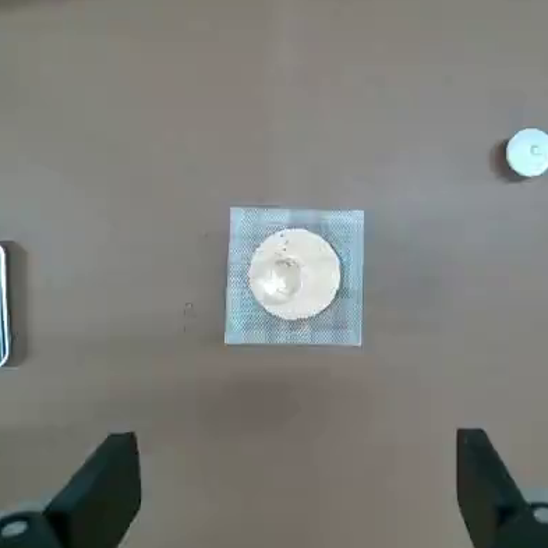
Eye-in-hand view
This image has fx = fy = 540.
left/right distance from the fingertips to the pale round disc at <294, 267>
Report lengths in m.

0.027 left

